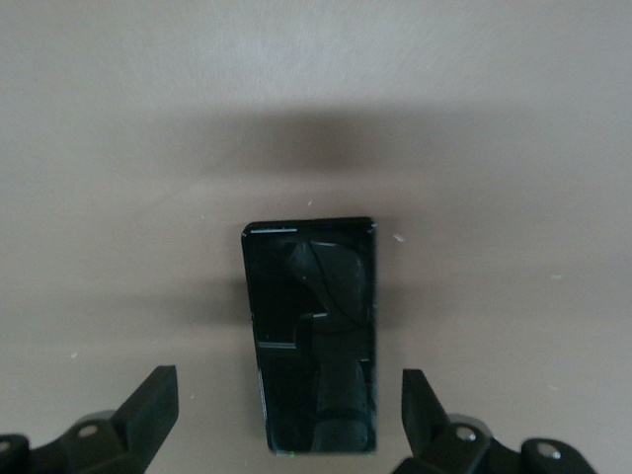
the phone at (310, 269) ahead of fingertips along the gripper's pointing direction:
4 centimetres
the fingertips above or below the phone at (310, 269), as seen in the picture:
below
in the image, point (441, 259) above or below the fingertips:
above
